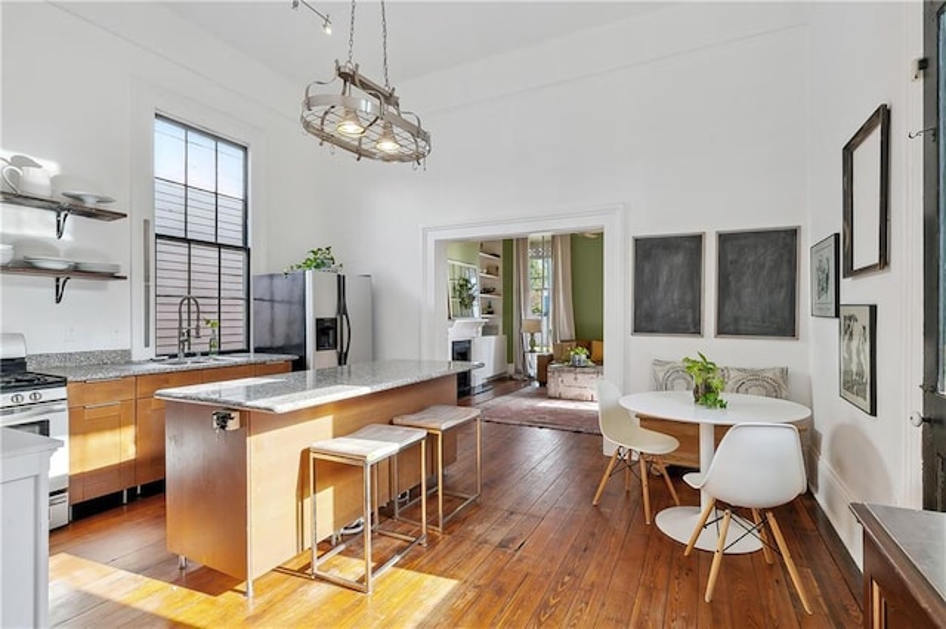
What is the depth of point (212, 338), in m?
4.504
